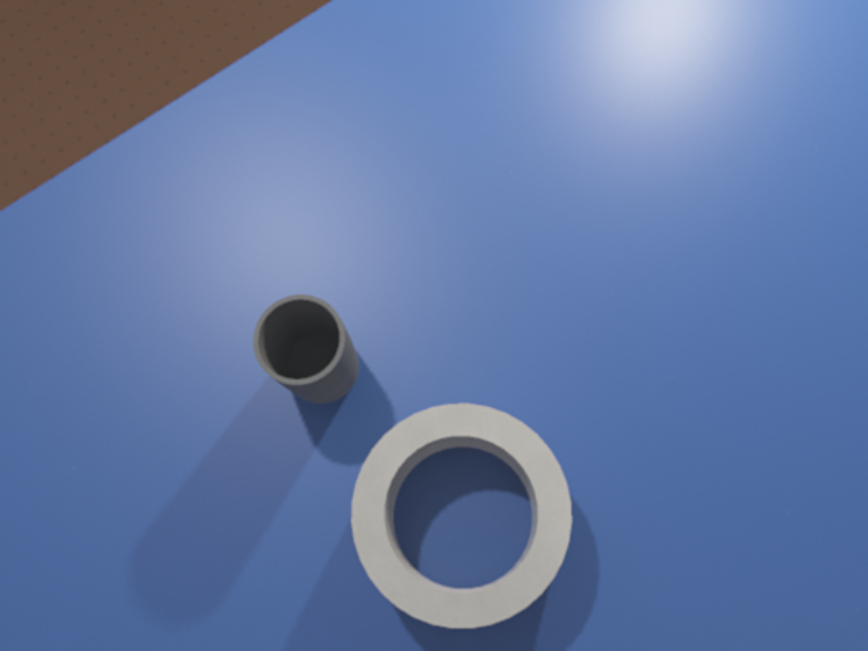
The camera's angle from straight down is 15°.
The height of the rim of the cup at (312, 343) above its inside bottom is 2.5 in.
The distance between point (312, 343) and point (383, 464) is 3.8 in.
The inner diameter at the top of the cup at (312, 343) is 1.6 in.
